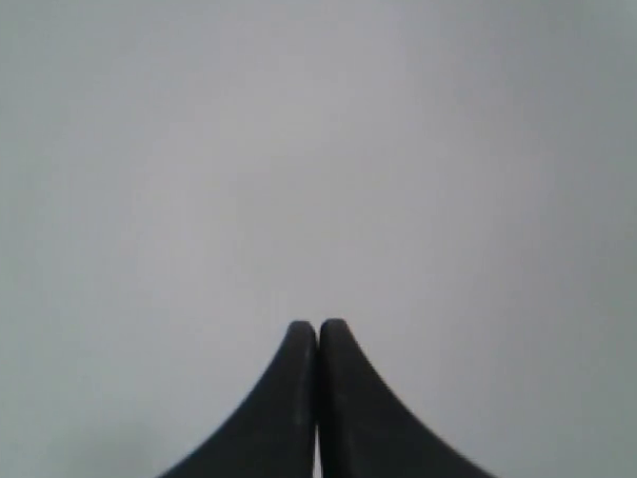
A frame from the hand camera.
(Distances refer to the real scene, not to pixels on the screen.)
The distance of the spot at pixel (x=343, y=217) from the spot at pixel (x=473, y=280) is about 109 mm.
The distance of the spot at pixel (x=122, y=379) from the spot at pixel (x=439, y=290) is about 244 mm.
The distance of the spot at pixel (x=161, y=258) from the spot at pixel (x=598, y=97) is about 358 mm.
Checking the spot at pixel (x=439, y=290) against the spot at pixel (x=337, y=447), the one with less depth is the spot at pixel (x=337, y=447).
The photo places the spot at pixel (x=473, y=280) at a depth of 395 mm.
